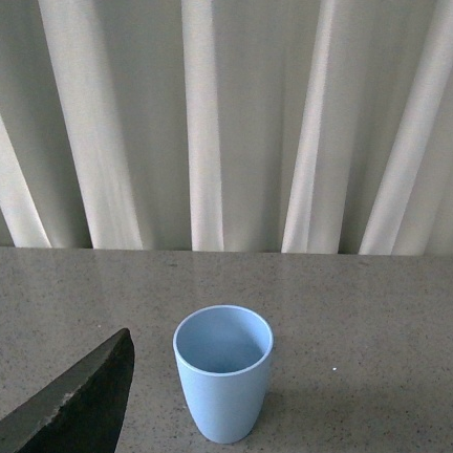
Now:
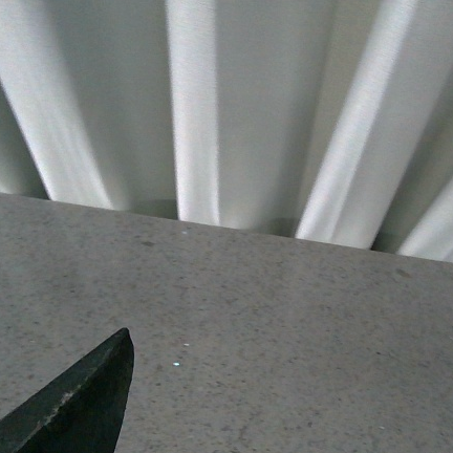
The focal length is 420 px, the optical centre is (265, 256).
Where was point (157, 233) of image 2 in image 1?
[179, 260]
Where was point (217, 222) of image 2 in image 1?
[222, 249]
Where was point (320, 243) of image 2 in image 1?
[299, 254]
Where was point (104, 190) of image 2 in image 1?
[138, 233]
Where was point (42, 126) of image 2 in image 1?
[99, 186]
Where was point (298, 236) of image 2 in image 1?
[282, 250]
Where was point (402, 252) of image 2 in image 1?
[361, 252]
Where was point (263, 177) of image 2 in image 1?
[253, 207]
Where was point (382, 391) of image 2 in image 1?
[361, 330]
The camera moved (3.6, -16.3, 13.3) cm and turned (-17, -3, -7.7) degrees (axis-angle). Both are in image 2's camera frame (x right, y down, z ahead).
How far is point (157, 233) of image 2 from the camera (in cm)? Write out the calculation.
Match in image 1: (179, 260)
Lens distortion: small
With the camera's turn undone = (179, 260) rotated by (17, 3, 7.7) degrees = (207, 122)
Shift in y = 122 − 233 = -111 px
Pixels from centre = 122 − 256 = -134 px
Depth = (focal length × move down − pixels from centre × move ahead) / shift = (420 × (-16.3) − (-134) × 13.3) / (-111) = (-6846 − (-1782.2)) / (-111) = -5063.8 / (-111) = 45.6 cm
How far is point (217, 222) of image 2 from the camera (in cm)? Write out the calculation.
Match in image 1: (222, 249)
Lens distortion: small
With the camera's turn undone = (222, 249) rotated by (17, 3, 7.7) degrees = (253, 116)
Shift in y = 116 − 222 = -106 px
Pixels from centre = 116 − 256 = -140 px
Depth = (focal length × move down − pixels from centre × move ahead) / shift = (420 × (-16.3) − (-140) × 13.3) / (-106) = (-6846 − (-1862)) / (-106) = -4984 / (-106) = 47.0 cm
